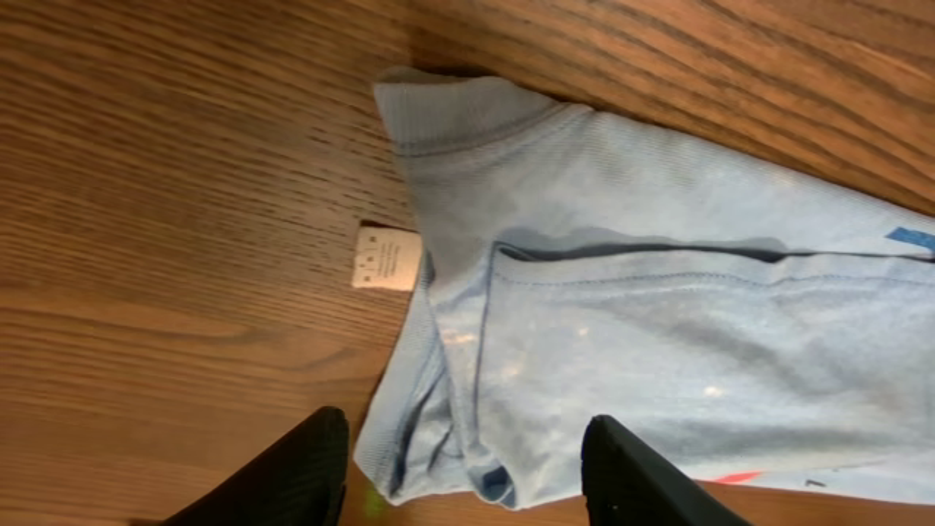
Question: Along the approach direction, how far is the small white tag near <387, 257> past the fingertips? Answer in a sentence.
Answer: Along the gripper's pointing direction, the small white tag near <387, 257> lies ahead of the fingertips by 83 millimeters.

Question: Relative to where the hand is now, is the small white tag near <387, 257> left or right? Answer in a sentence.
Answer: The small white tag near <387, 257> is positioned to the gripper's left.

